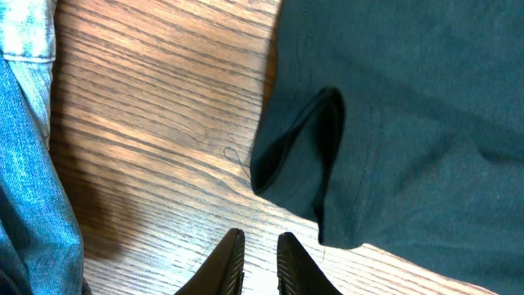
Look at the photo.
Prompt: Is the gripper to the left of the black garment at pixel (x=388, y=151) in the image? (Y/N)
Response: Y.

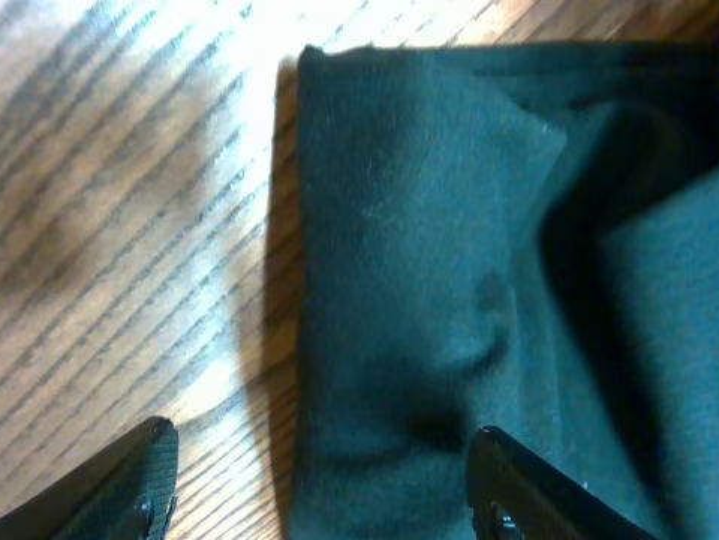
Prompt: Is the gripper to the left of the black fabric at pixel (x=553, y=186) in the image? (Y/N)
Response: Y.

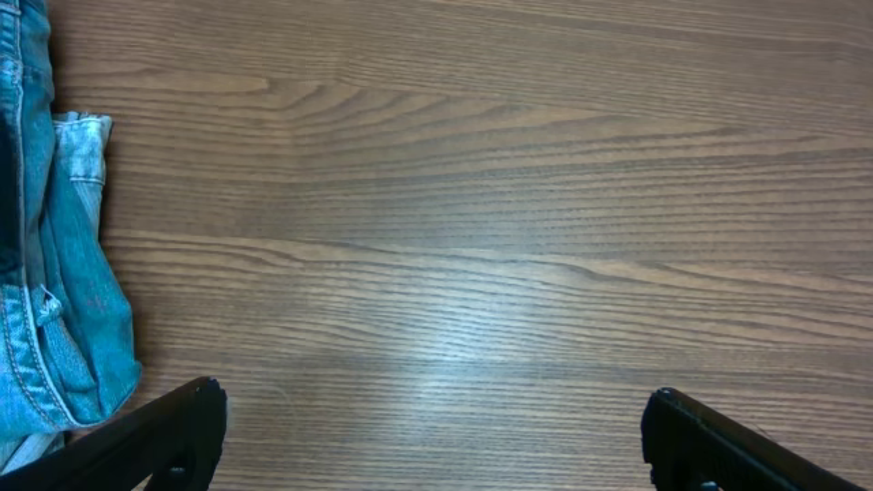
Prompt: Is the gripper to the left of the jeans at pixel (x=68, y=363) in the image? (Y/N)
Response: N.

